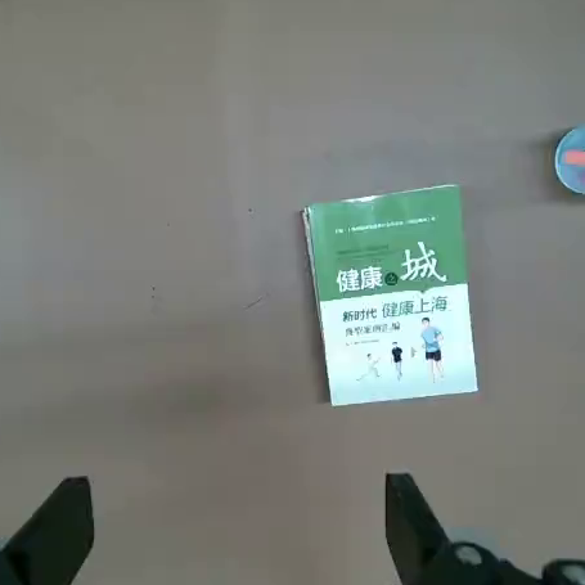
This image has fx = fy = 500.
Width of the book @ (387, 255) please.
Approximately 17.5 centimetres.
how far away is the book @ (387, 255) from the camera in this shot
I'd say 57.4 centimetres.
